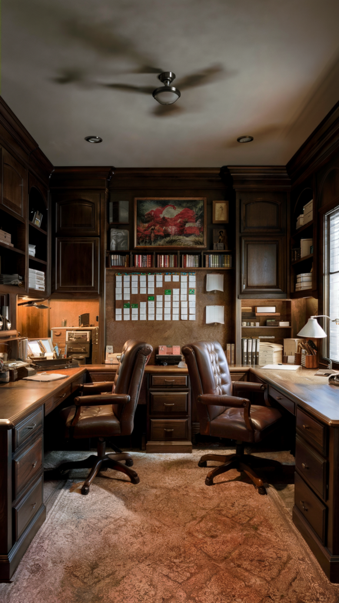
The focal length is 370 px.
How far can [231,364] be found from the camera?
13.4 ft

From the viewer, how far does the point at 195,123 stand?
3.07 m

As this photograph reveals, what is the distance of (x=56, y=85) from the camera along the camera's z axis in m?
2.53

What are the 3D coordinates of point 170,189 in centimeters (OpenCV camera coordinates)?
(2, -129, 427)

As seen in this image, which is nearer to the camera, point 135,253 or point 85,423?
point 85,423

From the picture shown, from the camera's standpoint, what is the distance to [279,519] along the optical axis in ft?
8.08

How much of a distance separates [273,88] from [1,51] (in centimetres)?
177

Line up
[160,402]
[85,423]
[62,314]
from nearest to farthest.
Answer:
[85,423], [160,402], [62,314]

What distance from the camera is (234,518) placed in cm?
248

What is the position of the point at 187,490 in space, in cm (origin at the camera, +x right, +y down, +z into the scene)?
(14, 147, 288)

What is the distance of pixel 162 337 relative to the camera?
4285 millimetres

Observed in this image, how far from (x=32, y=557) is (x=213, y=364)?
1.87 meters

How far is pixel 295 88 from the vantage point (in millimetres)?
2561

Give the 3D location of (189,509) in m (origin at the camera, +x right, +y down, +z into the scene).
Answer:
(0.14, 1.46, 2.60)

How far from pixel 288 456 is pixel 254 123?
10.0 feet

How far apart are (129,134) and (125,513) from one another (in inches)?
119

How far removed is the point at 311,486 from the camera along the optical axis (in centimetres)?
214

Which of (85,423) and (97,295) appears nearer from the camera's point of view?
(85,423)

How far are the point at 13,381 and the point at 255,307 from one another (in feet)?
8.88

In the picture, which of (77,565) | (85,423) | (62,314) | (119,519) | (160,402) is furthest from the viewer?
(62,314)

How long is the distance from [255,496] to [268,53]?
3.02 meters

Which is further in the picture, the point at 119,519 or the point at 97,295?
the point at 97,295

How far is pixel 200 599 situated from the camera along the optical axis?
5.84 feet
